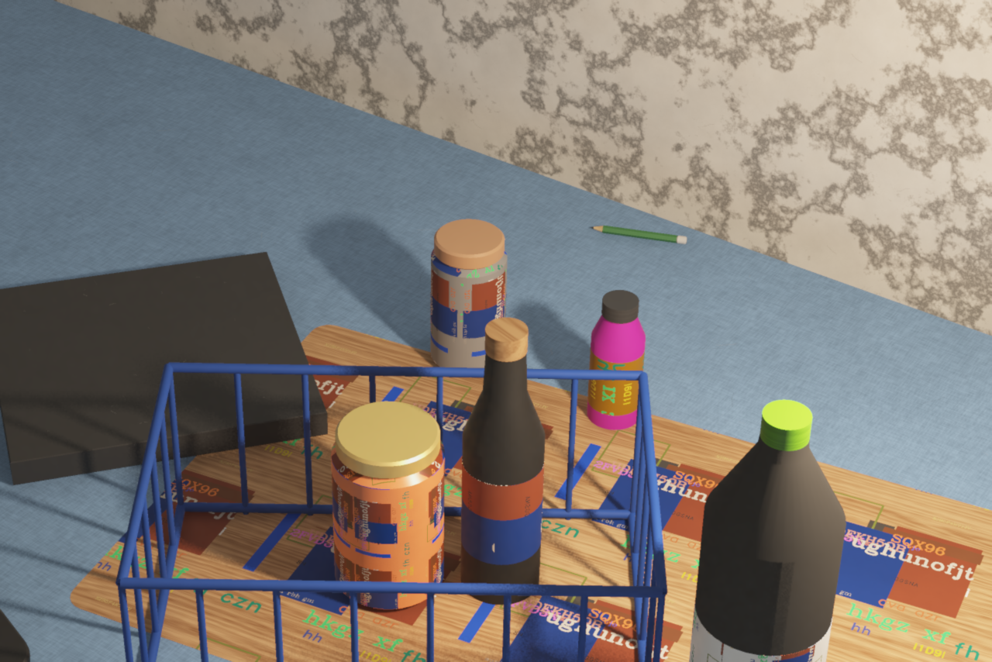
Looking through the camera, the jar located at (466,291) is about 1.76 m away.
The camera's distance to the point at (436,212) comes out to 2.04 m.
The camera's distance to the point at (139,552) comes out to 1.62 m.
A string stretched from the bottle located at (769,551) to the pencil located at (641,234) would measure 0.76 m.
The direct distance between the jar located at (466,291) and the point at (12,408) works out to 0.38 m.
